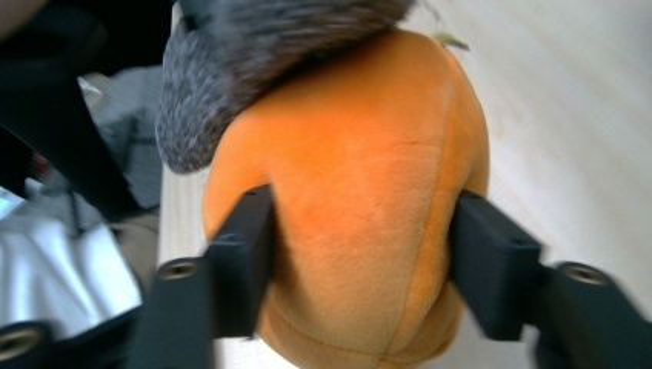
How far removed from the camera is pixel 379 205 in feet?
0.258

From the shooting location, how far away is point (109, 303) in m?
0.273

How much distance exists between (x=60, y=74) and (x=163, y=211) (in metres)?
0.167

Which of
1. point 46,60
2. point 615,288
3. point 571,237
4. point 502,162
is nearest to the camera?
point 615,288

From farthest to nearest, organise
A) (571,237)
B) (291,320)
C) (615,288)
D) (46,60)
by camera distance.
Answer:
1. (46,60)
2. (571,237)
3. (291,320)
4. (615,288)

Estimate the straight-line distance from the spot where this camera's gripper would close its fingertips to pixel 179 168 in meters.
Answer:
0.090

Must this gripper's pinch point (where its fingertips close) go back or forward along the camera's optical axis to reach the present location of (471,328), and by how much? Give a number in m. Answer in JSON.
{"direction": "forward", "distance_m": 0.049}

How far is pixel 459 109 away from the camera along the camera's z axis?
0.088 m

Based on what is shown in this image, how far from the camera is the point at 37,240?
300mm

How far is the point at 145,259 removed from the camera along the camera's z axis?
297mm

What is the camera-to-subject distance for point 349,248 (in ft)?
0.258

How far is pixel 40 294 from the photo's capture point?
0.826ft

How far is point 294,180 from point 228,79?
0.047m

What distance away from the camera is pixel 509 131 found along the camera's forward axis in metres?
0.226

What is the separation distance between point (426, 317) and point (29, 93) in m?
0.410

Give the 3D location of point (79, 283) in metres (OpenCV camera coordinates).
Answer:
(-0.204, 0.082, 0.274)

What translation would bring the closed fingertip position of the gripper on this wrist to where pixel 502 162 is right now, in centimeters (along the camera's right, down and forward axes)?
(10.4, -2.1, 10.1)

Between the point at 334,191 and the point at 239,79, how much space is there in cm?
5.4

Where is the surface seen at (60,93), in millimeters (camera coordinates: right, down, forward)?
(-268, -92, 335)

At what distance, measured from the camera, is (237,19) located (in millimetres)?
94

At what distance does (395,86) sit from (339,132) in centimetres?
2.0

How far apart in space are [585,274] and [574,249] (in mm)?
136

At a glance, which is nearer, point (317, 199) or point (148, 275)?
point (317, 199)

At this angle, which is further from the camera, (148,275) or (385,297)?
(148,275)

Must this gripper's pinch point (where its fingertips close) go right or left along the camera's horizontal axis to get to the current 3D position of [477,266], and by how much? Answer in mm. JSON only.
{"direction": "right", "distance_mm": 26}

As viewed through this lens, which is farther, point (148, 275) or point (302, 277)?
point (148, 275)

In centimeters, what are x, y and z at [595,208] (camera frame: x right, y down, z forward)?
(15.1, 1.3, 18.6)
